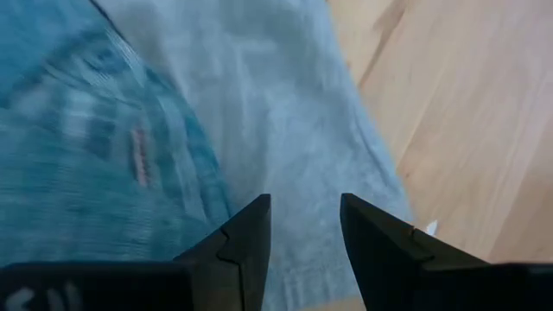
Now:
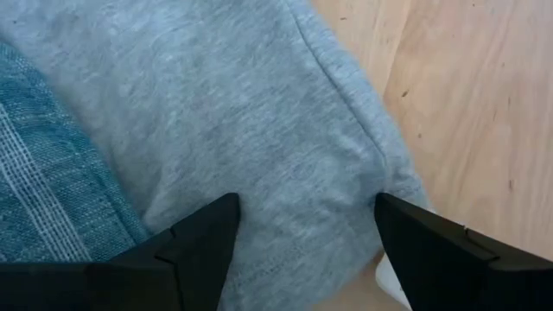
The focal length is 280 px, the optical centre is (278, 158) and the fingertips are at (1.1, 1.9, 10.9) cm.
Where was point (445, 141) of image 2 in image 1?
[428, 210]
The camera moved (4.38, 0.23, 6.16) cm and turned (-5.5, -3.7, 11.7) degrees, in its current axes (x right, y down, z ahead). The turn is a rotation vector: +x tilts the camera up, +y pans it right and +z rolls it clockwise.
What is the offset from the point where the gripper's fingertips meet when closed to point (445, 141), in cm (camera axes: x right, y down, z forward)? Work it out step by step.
Same point in image 1: (428, 210)
Lens distortion: small, but the point shifts too little to triangulate reliably
Estimated depth ≈ 12.6 cm
Right of the camera = (x − centre x) × depth ÷ focal length = (445 − 278) × 12.6 ÷ 280 = 7.5 cm
Down from the camera = (y − centre y) × depth ÷ focal length = (141 − 158) × 12.6 ÷ 280 = -0.8 cm
From the fingertips = (right, down, depth) − fingertips = (7.5, -0.8, 12.6) − (1.1, 1.9, 10.9) = (6.4, -2.7, 1.7) cm
Would closing now pinch that exact spot? no
